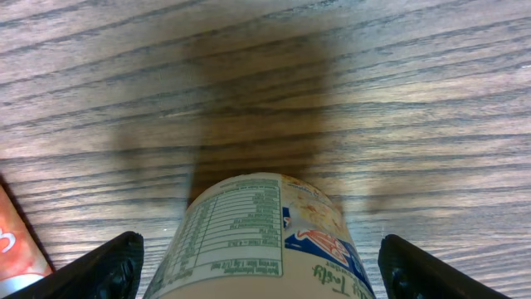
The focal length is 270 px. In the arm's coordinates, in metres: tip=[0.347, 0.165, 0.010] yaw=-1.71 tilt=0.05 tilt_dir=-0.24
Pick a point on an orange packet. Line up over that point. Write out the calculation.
Orange packet: at (25, 268)
Spot straight below the gripper: (262, 219)
Offset right in the picture ≈ -0.097 m
Offset up in the picture ≈ -0.020 m
Picture right, in the arm's axes = (cos(yaw), sin(yaw)) = (cos(-1.71), sin(-1.71)) = (-0.139, -0.990)
Picture up, in the arm's axes = (-sin(yaw), cos(yaw)) = (0.990, -0.139)
Move = offset right × picture right + offset up × picture up = -0.097 × (-0.139, -0.990) + (-0.020) × (0.990, -0.139) = (-0.006, 0.099) m
New position = tip + move = (0.347, 0.165) + (-0.006, 0.099) = (0.341, 0.264) m
Length of the move = √((-0.006)² + 0.099²) = 0.099 m
Lined up before moving (within 0.02 m)? 0.099 ≥ 0.02, so no
